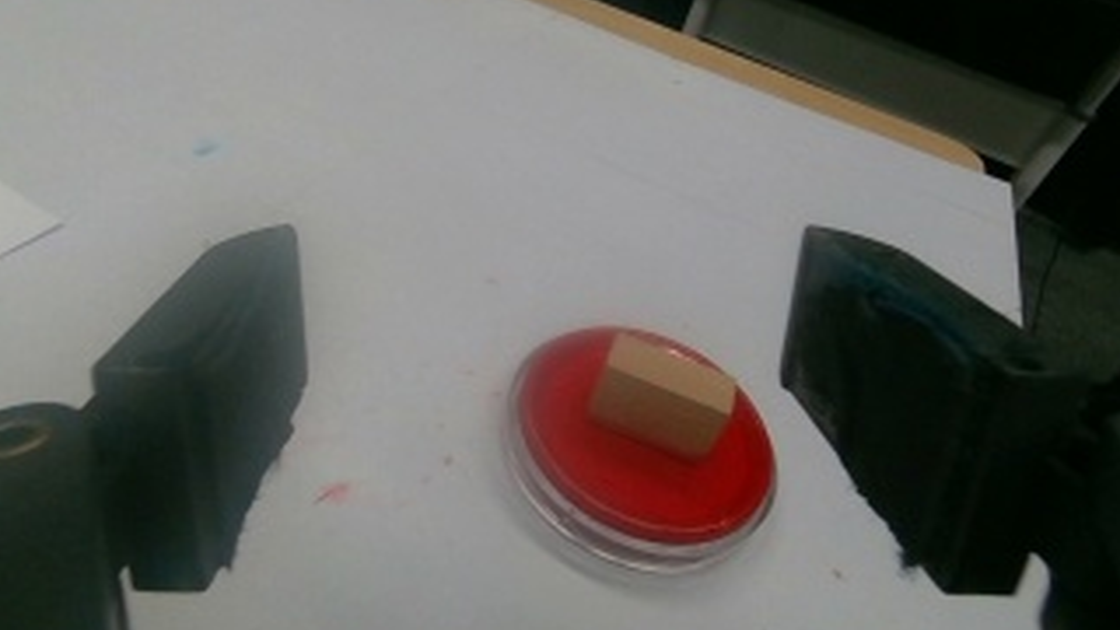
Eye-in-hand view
Question: Range to the block?
(A) 14 cm
(B) 20 cm
Answer: B

Question: How wide do my fingers need to spread to hold the block?
(A) 2 cm
(B) 3 cm
Answer: B

Question: Tell me how far it is between the dish at (x=645, y=449) and the block at (x=663, y=393). Roughly is fine.
Answer: 2 cm.

